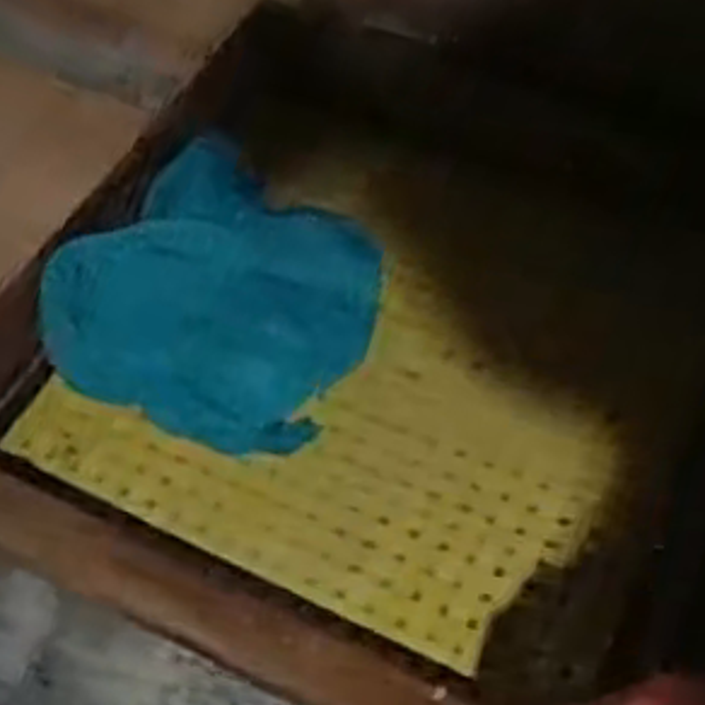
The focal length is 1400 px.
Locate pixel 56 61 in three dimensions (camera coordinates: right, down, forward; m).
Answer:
(-0.274, -0.269, 1.292)

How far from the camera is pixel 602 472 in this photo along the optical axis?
985mm

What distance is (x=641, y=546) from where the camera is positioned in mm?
976

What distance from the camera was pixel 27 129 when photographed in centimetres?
129.6

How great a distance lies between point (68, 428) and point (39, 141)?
0.418m

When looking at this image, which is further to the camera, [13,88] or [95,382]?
[13,88]

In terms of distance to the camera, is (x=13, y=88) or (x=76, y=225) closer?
(x=76, y=225)

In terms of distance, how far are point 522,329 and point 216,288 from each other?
0.823ft

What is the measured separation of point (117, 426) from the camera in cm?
98.8

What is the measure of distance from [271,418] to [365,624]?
172 mm

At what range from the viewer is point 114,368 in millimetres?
988

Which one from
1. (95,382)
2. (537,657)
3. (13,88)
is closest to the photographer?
(537,657)

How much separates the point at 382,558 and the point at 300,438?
11.5 centimetres

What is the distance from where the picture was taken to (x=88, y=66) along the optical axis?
4.248 ft

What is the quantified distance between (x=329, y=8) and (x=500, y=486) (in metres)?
0.423

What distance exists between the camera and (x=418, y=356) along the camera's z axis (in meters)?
1.026

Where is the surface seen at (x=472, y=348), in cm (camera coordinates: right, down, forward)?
(8.8, -0.3, 103.3)

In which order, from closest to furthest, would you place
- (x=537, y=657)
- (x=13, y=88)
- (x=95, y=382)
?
(x=537, y=657)
(x=95, y=382)
(x=13, y=88)

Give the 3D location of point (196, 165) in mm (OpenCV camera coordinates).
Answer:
(-115, -138, 1031)

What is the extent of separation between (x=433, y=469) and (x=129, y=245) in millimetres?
269

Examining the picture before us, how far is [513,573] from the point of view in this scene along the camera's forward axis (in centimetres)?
92.8

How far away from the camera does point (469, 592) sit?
0.918 metres
